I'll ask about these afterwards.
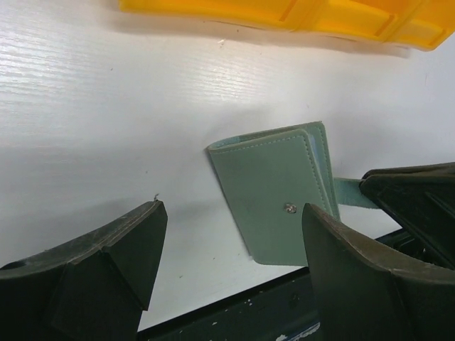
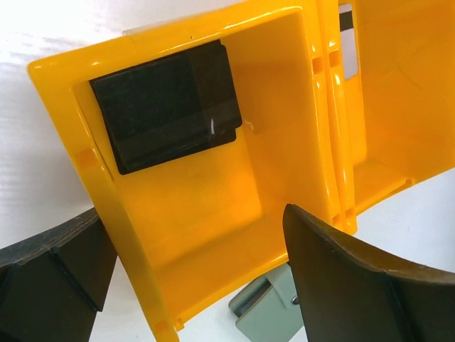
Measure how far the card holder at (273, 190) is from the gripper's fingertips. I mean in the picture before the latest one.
6.5 cm

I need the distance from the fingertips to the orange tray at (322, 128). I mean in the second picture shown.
7.3 cm

